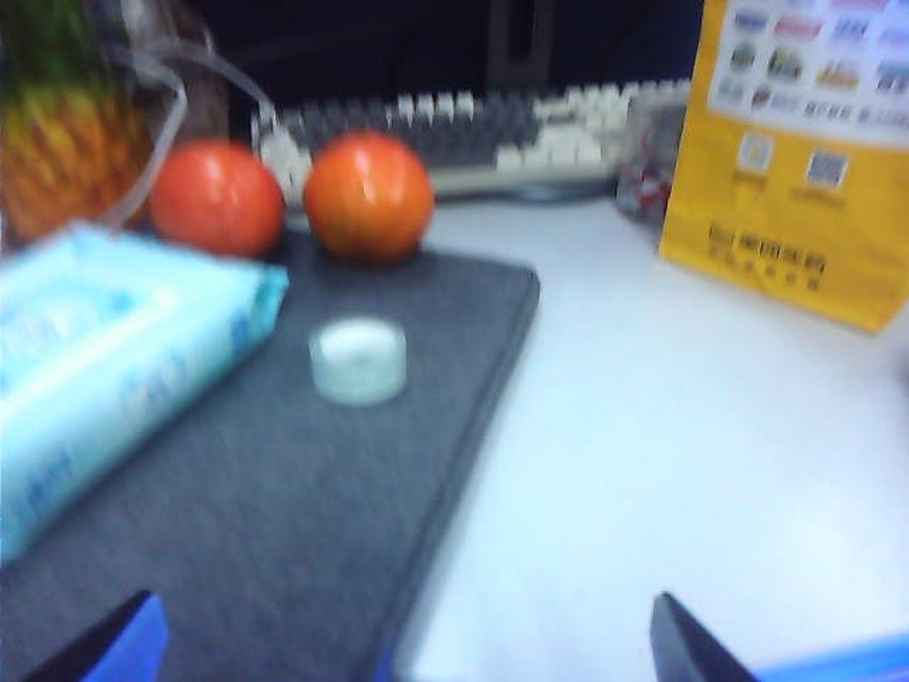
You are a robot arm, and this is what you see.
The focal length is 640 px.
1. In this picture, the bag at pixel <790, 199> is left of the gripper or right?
Easy: right.
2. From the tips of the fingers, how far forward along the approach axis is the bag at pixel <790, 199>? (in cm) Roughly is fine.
Estimated 32 cm.
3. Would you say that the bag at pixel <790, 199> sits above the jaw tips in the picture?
Yes.
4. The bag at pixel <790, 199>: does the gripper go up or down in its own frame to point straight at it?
Go down.
